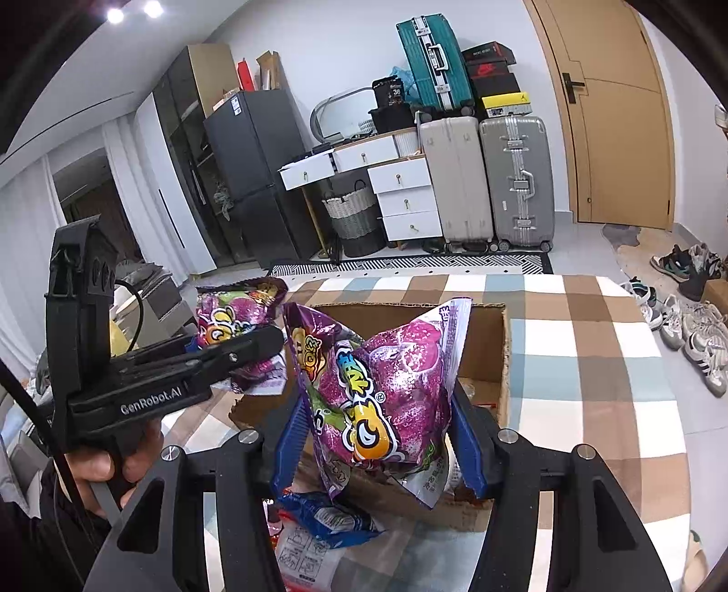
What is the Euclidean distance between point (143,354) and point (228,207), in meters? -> I get 3.04 m.
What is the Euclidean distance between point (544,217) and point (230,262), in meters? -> I get 3.34 m.
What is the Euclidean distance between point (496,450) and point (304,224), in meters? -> I get 2.49 m.
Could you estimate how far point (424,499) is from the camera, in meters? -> Close to 0.10 m.
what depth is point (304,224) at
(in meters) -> Roughly 2.32 m.
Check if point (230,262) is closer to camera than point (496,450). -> No
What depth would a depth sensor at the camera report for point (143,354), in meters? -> Depth: 0.13 m.
